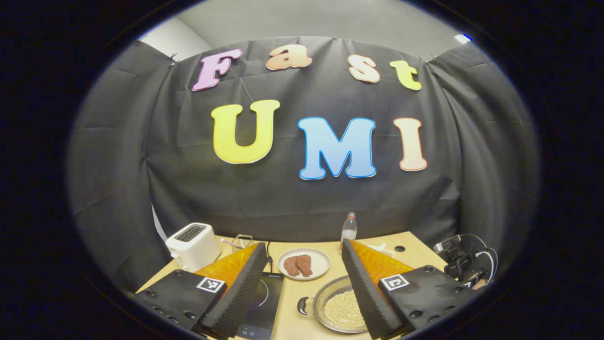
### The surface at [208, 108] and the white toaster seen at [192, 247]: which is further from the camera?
the surface at [208, 108]

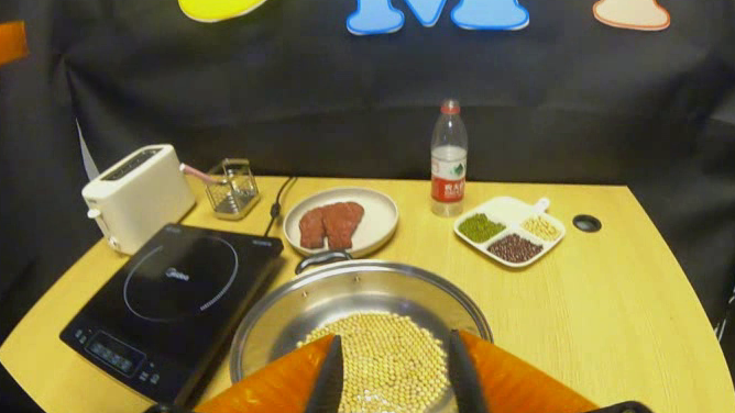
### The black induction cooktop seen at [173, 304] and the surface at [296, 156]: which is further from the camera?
the surface at [296, 156]

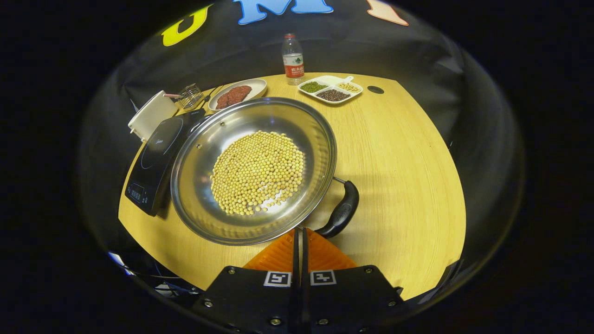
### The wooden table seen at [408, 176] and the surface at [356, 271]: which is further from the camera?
the wooden table seen at [408, 176]

